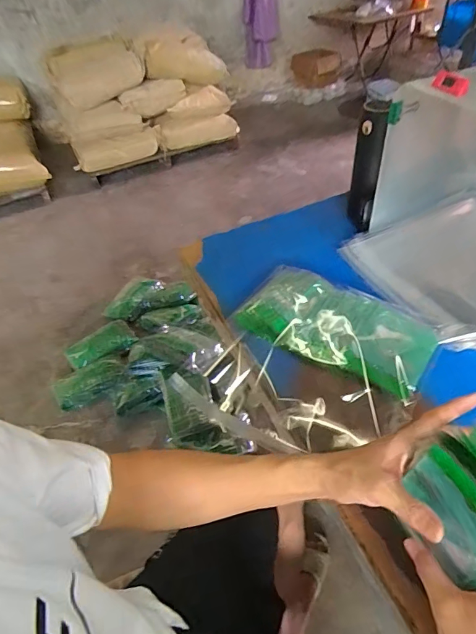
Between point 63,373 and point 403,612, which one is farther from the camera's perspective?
point 63,373

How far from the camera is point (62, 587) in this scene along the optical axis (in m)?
0.306

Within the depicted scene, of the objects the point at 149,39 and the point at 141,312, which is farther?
the point at 149,39

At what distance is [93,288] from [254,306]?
5.231ft

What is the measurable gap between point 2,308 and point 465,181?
213.7cm

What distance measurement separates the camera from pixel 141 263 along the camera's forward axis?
209.8 centimetres

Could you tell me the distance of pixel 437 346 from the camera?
59.6cm

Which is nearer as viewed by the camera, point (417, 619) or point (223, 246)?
point (417, 619)

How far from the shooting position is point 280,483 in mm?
426

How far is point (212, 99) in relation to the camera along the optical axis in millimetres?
2569

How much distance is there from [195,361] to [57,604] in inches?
43.55

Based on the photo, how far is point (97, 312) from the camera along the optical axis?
74.38 inches

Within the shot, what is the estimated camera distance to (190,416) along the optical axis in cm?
128.4

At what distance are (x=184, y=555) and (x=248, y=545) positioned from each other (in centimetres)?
10.6

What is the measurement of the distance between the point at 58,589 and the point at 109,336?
4.695 ft

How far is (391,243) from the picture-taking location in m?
0.801

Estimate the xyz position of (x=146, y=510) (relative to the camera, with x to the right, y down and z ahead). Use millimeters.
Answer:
(-98, 207, 434)

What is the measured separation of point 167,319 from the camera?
1.641m

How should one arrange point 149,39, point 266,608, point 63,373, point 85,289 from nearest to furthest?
point 266,608 → point 63,373 → point 85,289 → point 149,39

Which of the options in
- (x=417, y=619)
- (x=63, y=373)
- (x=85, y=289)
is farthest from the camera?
(x=85, y=289)

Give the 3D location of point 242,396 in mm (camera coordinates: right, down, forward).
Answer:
(6, 114, 581)

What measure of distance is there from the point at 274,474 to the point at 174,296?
1383mm

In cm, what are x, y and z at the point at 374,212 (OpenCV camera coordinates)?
(26.8, -20.6, 79.7)
